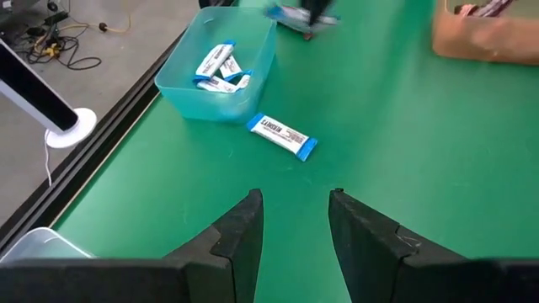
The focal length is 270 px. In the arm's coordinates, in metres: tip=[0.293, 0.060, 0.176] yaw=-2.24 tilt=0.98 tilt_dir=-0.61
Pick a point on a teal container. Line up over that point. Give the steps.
Teal container: at (240, 24)
Where the gripper would land: (301, 286)
Gap right in the image ≈ -0.074 m
Gap up in the image ≈ 0.379 m
Image right, in the arm's axes = (cos(yaw), sin(yaw)) = (cos(-2.24), sin(-2.24)) = (-0.620, -0.784)
Image up, in the arm's axes = (-sin(yaw), cos(yaw)) = (0.784, -0.620)
Move = gap right × image right + gap up × image up = -0.074 × (-0.620, -0.784) + 0.379 × (0.784, -0.620) = (0.343, -0.177) m
Target = tip + move = (0.293, 0.060) + (0.343, -0.177) = (0.636, -0.117) m
Distance to move = √(0.343² + (-0.177)²) = 0.386 m
Lined up to begin with (within 0.02 m)? 0.386 ≥ 0.02, so no
